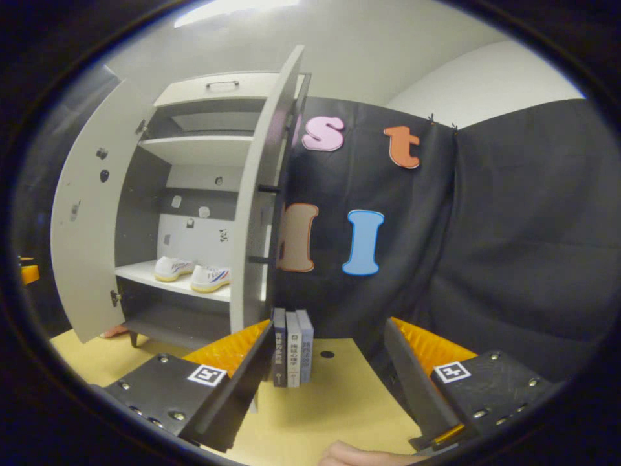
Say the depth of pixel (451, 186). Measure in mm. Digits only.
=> 913
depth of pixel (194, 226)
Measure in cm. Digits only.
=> 73.9
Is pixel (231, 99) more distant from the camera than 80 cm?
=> No
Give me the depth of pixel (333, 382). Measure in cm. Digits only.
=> 54.1
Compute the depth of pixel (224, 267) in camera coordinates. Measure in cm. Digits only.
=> 75.0
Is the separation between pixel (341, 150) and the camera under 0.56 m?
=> No
